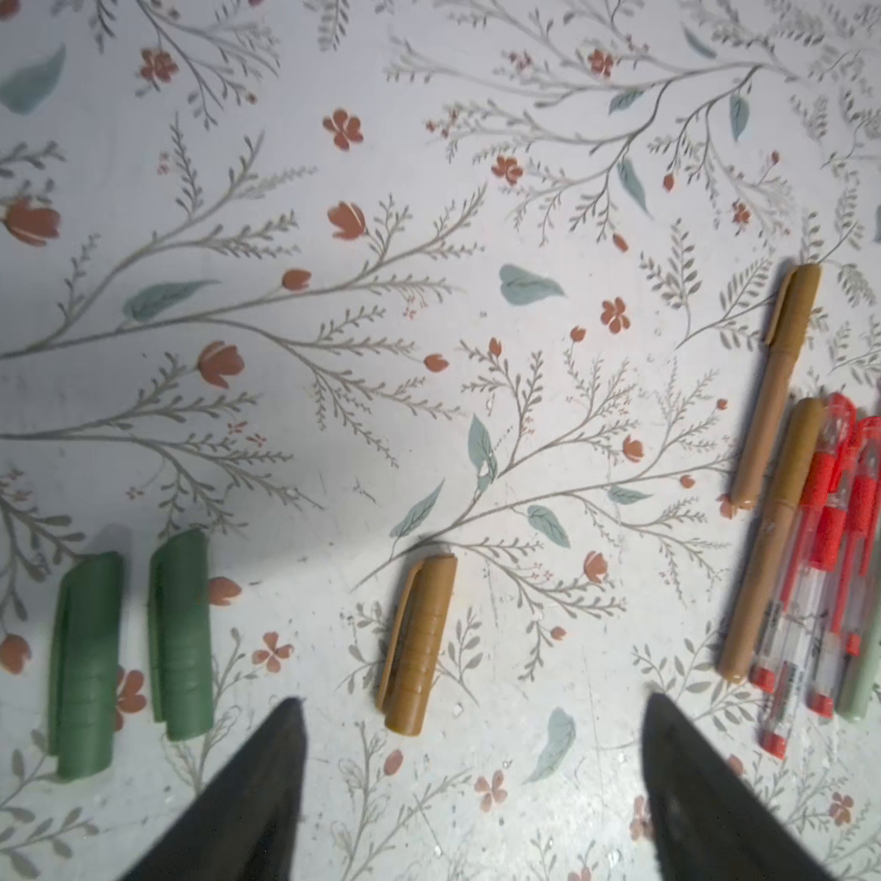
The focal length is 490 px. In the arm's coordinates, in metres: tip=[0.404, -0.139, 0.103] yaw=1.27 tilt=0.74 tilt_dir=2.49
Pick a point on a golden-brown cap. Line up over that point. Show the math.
Golden-brown cap: pixel (420, 644)
Where the gripper would land: (398, 647)
Offset right in the image ≈ 0.006 m
Offset up in the image ≈ 0.001 m
Image right, in the arm's axes = (cos(yaw), sin(yaw)) = (cos(1.27), sin(1.27)) = (0.296, 0.955)
Image up, in the arm's axes = (-sin(yaw), cos(yaw)) = (-0.955, 0.296)
Move = offset right * image right + offset up * image up = 0.006 * (0.296, 0.955) + 0.001 * (-0.955, 0.296) = (0.001, 0.006) m
Target = tip + move = (0.404, -0.139) + (0.001, 0.006) = (0.405, -0.133) m
Distance to move = sqrt(0.001^2 + 0.006^2) = 0.006 m
Lined up before the move (within 0.02 m)? 0.006 < 0.02, so yes
